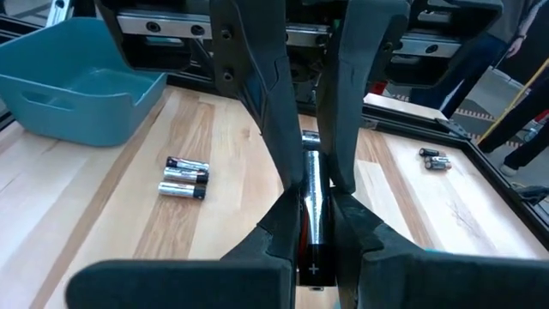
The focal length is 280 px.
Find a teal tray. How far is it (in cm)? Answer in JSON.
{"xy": [79, 99], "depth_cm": 27.4}
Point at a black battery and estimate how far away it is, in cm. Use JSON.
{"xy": [425, 153], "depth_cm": 50.6}
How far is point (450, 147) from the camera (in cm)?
57.6
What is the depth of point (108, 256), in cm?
23.8
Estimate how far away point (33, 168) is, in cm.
28.4
